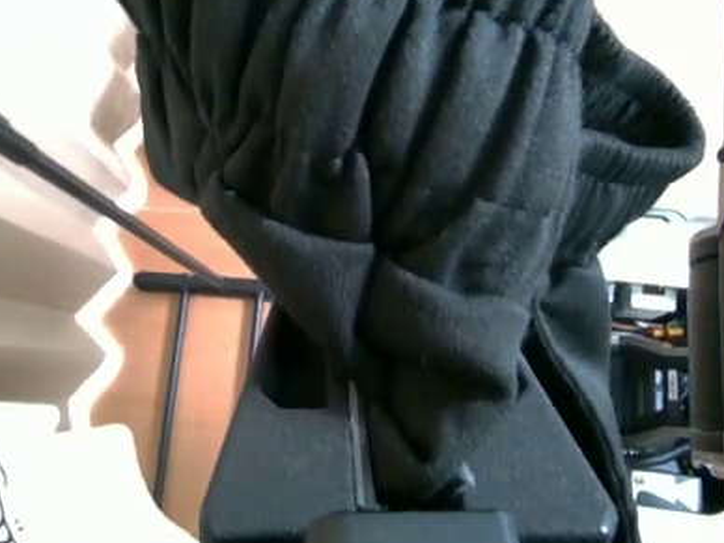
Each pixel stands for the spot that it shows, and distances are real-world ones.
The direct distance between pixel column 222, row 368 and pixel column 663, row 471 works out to 31.7 inches.
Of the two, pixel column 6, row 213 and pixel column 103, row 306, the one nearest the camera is pixel column 6, row 213.
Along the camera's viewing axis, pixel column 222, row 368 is 49.3 inches out.
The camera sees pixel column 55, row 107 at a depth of 42.1 inches.
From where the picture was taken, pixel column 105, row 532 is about 28.8 inches away.
